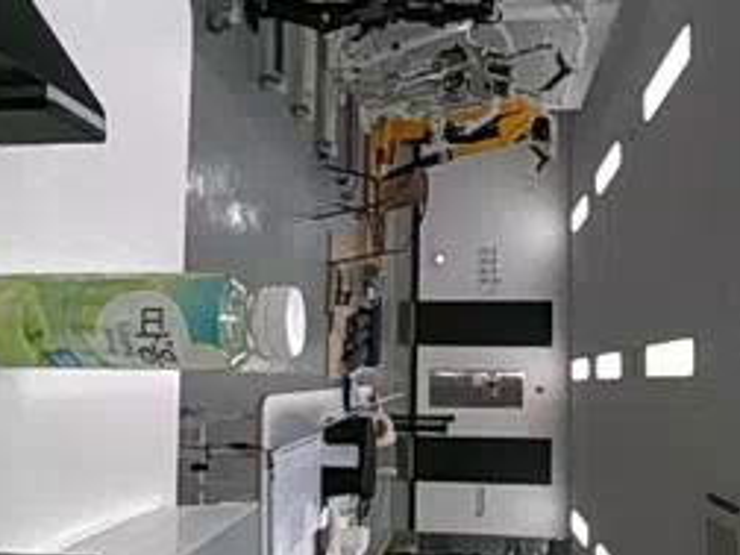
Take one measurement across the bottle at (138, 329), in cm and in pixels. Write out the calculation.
Actual span ≈ 4.8 cm
Opposite edges: (138, 277), (138, 368)
Apparent span = 368 − 277 = 91 px
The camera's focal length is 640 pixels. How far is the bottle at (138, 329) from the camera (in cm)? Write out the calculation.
Distance = focal length × actual span ÷ apparent span = 640 × 4.8 ÷ 91 = 33.8 cm
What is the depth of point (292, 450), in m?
1.33
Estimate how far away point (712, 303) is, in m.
4.26
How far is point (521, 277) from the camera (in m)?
7.33
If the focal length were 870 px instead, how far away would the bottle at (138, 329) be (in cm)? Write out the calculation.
Distance = focal length × actual span ÷ apparent span = 870 × 4.8 ÷ 91 = 45.9 cm
